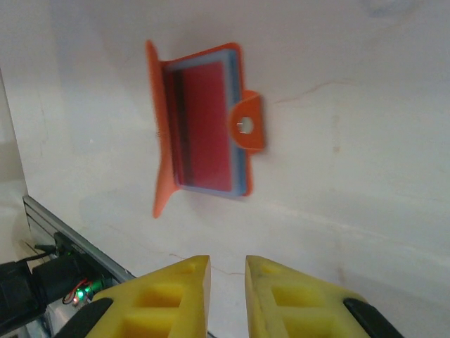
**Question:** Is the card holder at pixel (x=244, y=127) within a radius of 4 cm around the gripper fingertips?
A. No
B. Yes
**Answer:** A

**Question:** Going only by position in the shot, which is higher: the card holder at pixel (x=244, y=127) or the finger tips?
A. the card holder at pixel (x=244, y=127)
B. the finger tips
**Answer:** A

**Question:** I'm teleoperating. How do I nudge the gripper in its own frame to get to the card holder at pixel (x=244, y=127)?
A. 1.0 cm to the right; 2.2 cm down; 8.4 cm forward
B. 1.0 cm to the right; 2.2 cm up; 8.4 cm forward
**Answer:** B

